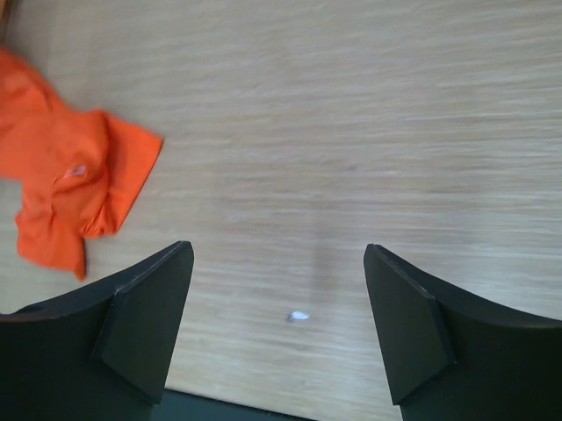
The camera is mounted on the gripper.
More than 5 in between the camera and the spot at pixel column 466, row 400? Yes or no? Answer: no
Work out whether the spot at pixel column 282, row 239 or the spot at pixel column 392, row 317 is the more distant one. Answer in a sentence. Answer: The spot at pixel column 282, row 239 is more distant.
Taking depth into account, what's the distance between the spot at pixel column 523, row 177 and the spot at pixel column 249, row 40, in inches? No need to be exact. Tell me briefly. Answer: About 13 in apart.
